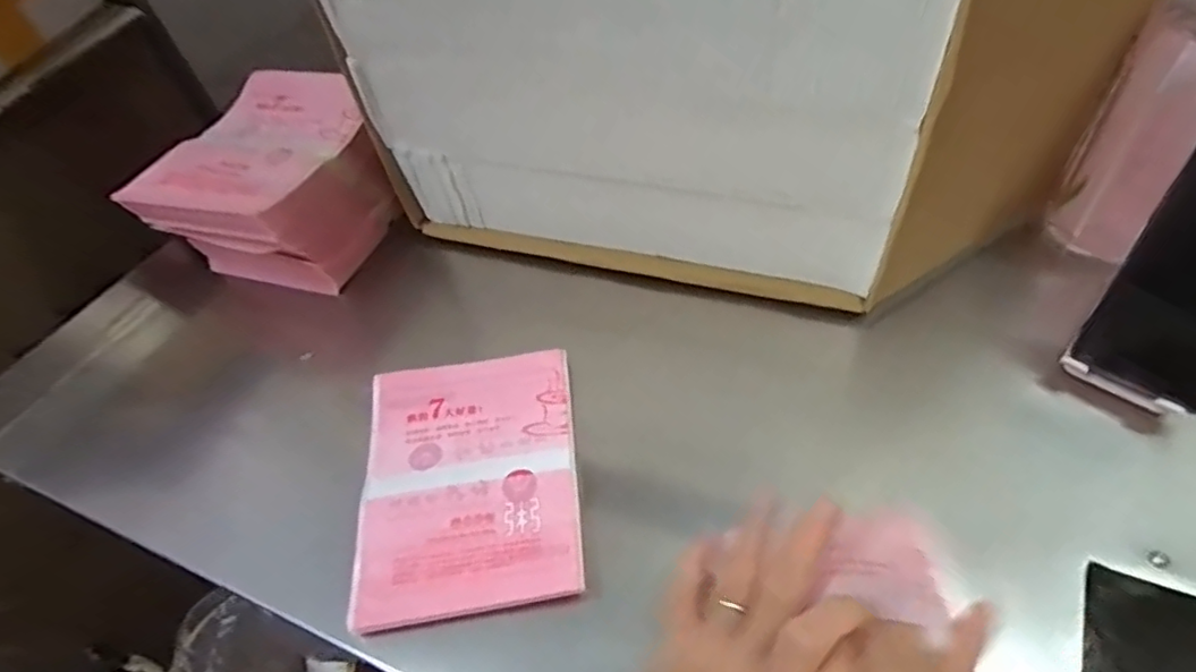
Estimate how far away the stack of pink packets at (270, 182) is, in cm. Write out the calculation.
Edges: (158, 230), (339, 74)
Physical size: about 18.9 cm
Size in pixels = sqrt((339 - 158)^2 + (230 - 74)^2) = 239 px
Focal length: about 660 px
Distance from the camera = focal length * physical size / size in pixels = 660 * 18.9 / 239 = 52.2 cm
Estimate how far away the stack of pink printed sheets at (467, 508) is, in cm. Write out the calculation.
Edges: (465, 363), (465, 616)
Physical size: about 15.0 cm
Size in pixels = 616 - 363 = 253 px
Distance from the camera = focal length * physical size / size in pixels = 660 * 15.0 / 253 = 39.1 cm
